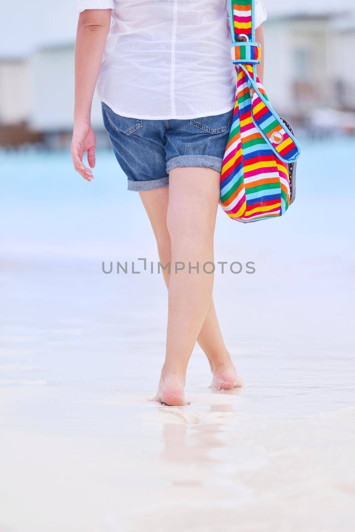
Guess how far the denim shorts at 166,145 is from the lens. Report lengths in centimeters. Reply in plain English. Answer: Along the camera's viewing axis, the denim shorts at 166,145 is 350.2 centimeters out.
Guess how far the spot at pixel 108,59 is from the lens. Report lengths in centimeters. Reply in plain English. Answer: Along the camera's viewing axis, the spot at pixel 108,59 is 353.0 centimeters out.
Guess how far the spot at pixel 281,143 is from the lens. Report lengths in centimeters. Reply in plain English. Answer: Along the camera's viewing axis, the spot at pixel 281,143 is 341.7 centimeters out.
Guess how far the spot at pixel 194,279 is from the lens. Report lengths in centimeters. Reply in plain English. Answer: Along the camera's viewing axis, the spot at pixel 194,279 is 344.6 centimeters out.
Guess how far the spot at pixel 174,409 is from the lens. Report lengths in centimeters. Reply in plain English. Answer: Along the camera's viewing axis, the spot at pixel 174,409 is 334.4 centimeters out.
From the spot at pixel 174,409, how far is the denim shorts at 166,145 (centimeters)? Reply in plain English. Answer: In the real scene, the spot at pixel 174,409 and the denim shorts at 166,145 are separated by 78.6 centimeters, point to point.
